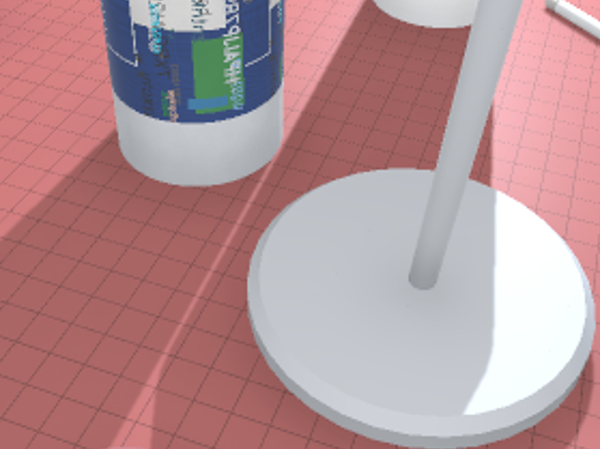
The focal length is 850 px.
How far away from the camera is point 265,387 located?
350mm

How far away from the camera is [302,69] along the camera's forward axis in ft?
1.679

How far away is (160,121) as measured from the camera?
408mm

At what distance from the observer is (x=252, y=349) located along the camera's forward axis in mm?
363

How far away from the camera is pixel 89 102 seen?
48.3cm

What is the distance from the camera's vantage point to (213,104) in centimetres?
40.0

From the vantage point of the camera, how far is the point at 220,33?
37.4cm
